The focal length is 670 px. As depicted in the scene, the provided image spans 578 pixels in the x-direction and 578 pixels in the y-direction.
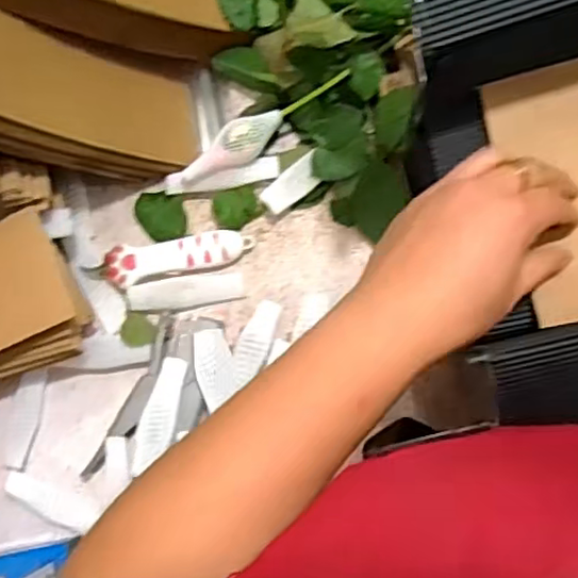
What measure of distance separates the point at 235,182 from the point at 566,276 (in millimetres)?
254

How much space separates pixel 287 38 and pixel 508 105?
21.0cm

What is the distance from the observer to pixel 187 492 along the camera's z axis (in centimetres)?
29.8

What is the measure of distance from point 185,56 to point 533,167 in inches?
11.52

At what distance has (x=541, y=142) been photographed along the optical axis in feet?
1.254

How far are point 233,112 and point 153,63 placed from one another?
0.238ft

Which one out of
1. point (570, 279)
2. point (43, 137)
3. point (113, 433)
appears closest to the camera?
point (570, 279)

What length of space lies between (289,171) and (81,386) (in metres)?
0.237

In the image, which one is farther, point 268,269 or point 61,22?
point 268,269

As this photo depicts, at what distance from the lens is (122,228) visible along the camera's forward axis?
562mm

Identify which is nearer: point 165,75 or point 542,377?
point 542,377

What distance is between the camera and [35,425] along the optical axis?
0.529 metres

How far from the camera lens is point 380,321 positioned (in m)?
0.307

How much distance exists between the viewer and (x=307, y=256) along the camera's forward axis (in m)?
0.527

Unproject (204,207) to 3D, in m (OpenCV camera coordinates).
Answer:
(-0.066, -0.064, 0.532)

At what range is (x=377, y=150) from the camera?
1.633 feet

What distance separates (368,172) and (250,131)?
92 millimetres

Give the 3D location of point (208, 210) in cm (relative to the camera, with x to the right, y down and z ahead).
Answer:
(-6.4, -6.2, 53.2)

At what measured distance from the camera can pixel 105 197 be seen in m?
0.559

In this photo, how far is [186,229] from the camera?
531 millimetres

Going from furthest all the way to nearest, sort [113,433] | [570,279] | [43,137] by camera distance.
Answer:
1. [113,433]
2. [43,137]
3. [570,279]

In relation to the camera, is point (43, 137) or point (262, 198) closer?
point (43, 137)

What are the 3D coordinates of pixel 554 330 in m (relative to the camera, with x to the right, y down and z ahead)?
(0.144, 0.023, 0.374)
